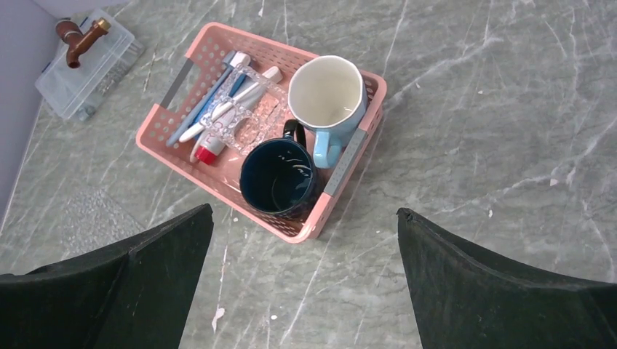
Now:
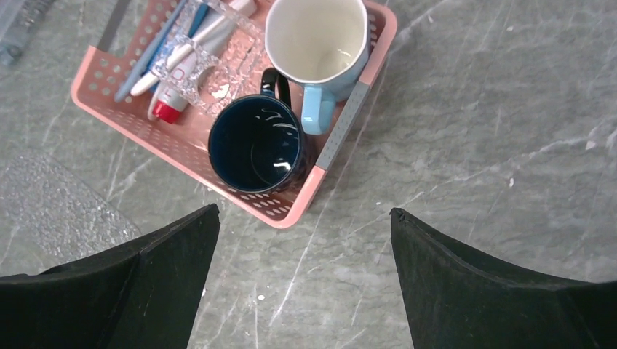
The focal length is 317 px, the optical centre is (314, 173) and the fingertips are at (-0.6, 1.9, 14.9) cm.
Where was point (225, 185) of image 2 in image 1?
[250, 209]
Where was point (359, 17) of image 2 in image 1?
[357, 81]
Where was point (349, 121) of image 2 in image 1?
[350, 158]
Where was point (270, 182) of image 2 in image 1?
[286, 208]
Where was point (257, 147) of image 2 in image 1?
[277, 182]
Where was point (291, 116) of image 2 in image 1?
[306, 155]
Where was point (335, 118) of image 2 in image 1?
[339, 157]
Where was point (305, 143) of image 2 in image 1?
[316, 176]
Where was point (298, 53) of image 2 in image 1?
[313, 108]
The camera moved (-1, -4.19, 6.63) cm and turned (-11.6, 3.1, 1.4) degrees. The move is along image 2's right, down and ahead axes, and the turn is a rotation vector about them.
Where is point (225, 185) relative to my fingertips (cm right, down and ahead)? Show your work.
Match in image 1: (250, 209)
Lens distortion: small
Without the rotation = (250, 209) rotated by (11.6, -3.1, -1.4) degrees = (232, 146)
Shift in y = 146 - 185 = -39 px
Pixels from centre = 146 - 173 = -27 px
Depth = (focal length · move down - pixels from centre · move ahead) / shift = (317 · (-4.19) - (-27) · 6.63) / (-39) = (-1328.23 - (-179.01)) / (-39) = -1149.22 / (-39) = 29.5 cm
Right of the camera = (x - centre x) · depth / focal length = (225 - 314) · 29.5 / 317 = -8.3 cm
Down from the camera = (y - centre y) · depth / focal length = (185 - 173) · 29.5 / 317 = 1.1 cm
From the fingertips = (right, down, depth) - fingertips = (-8.3, 1.1, 29.5) - (-0.6, 1.9, 14.9) = (-7.7, -0.8, 14.6) cm
Between the fingers? no
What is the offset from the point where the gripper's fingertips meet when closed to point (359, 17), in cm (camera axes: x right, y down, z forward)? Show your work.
Match in image 1: (357, 81)
Lens distortion: small
Without the rotation = (357, 81) rotated by (11.6, -3.1, -1.4) degrees = (339, 6)
Shift in x = 339 - 359 = -20 px
Pixels from centre = 339 - 314 = 25 px
Depth = (focal length · move right - pixels from centre · move ahead) / shift = (317 · (-1) - 25 · 6.63) / (-20) = (-317 - 165.75) / (-20) = -482.75 / (-20) = 24.1 cm
Right of the camera ≈ 3.5 cm
Down from the camera ≈ -12.0 cm
From the fingertips = (right, down, depth) - fingertips = (3.5, -12.0, 24.1) - (-0.6, 1.9, 14.9) = (4.1, -13.9, 9.2) cm
Between the fingers? no
